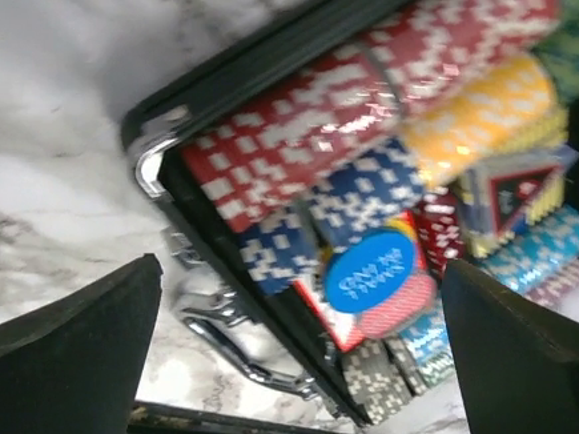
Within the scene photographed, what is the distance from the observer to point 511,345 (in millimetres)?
93

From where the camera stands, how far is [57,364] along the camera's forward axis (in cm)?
9.5

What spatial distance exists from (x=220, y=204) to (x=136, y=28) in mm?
64

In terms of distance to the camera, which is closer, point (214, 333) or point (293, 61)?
point (293, 61)

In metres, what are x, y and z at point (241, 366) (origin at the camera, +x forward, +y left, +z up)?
(0.308, 0.027, -0.087)

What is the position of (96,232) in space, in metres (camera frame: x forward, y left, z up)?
(0.217, 0.078, -0.006)

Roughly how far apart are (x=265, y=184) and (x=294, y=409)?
0.261 m

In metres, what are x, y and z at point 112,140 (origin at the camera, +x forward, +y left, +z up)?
(0.195, 0.065, 0.028)

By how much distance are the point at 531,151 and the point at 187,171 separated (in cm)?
17.8

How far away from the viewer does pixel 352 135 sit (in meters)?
0.176

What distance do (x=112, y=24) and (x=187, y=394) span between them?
0.730 ft

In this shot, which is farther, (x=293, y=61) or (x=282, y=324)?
(x=282, y=324)

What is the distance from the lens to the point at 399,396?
341 millimetres

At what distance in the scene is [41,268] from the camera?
217mm

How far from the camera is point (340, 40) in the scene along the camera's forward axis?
16.9 cm

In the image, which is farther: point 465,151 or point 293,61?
point 465,151

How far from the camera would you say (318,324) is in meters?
0.275

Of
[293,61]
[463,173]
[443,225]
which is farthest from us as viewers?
[443,225]

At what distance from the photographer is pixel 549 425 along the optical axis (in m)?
0.078

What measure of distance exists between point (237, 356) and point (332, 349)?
5.7cm

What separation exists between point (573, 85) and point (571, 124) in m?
0.057

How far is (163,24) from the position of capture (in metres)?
0.176

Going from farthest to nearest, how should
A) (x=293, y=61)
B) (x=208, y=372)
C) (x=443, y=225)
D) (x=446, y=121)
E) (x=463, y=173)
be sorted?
(x=208, y=372)
(x=443, y=225)
(x=463, y=173)
(x=446, y=121)
(x=293, y=61)
